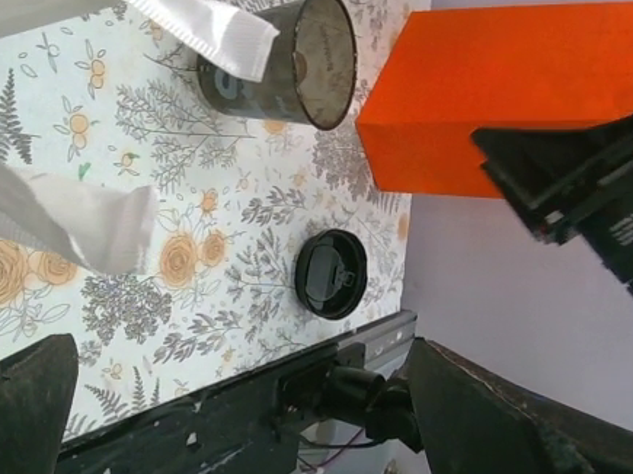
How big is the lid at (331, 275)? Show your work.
Real size ~ 9.1 cm
Edges: (331, 230), (331, 319)
Size in the image = 319 - 230 = 89 px
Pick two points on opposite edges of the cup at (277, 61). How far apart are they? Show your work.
Real size ~ 7.1 cm
Edges: (268, 118), (287, 4)
Size in the image = sqrt((287 - 268)**2 + (118 - 4)**2) = 116 px
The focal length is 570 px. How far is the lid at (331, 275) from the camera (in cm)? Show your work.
Depth = focal length * real size / size in the image = 570 * 9.1 / 89 = 58.3 cm
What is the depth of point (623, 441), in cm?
8.0
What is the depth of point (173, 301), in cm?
42.6
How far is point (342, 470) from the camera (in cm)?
75.0
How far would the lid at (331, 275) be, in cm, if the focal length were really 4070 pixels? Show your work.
Depth = focal length * real size / size in the image = 4070 * 9.1 / 89 = 416.1 cm
